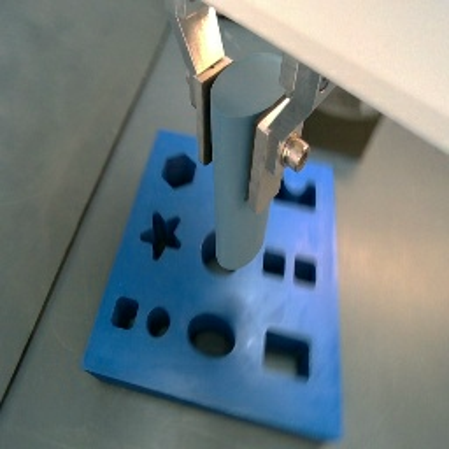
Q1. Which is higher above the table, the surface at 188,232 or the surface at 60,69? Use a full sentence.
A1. The one that's higher is the surface at 60,69.

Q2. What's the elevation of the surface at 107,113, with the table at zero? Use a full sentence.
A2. The surface at 107,113 is 0.024 m above the table.

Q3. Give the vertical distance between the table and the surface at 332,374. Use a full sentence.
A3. Measured up from the table, the surface at 332,374 is at 0.050 m.

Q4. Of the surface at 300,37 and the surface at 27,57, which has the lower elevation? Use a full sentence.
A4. Of the surface at 300,37 and the surface at 27,57, the surface at 27,57 is lower.

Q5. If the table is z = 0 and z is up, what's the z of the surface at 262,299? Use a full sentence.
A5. Relative to the table, the height of the surface at 262,299 is 0.049 m.

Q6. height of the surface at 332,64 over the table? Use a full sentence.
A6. The surface at 332,64 is 0.267 m above the table.

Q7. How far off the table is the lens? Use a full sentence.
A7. The lens's height over the table is 0.307 m.

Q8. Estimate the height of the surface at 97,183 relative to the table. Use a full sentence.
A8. The surface at 97,183 is 0.000 m above the table.

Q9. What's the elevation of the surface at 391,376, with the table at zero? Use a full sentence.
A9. Relative to the table, the height of the surface at 391,376 is 0.000 m.

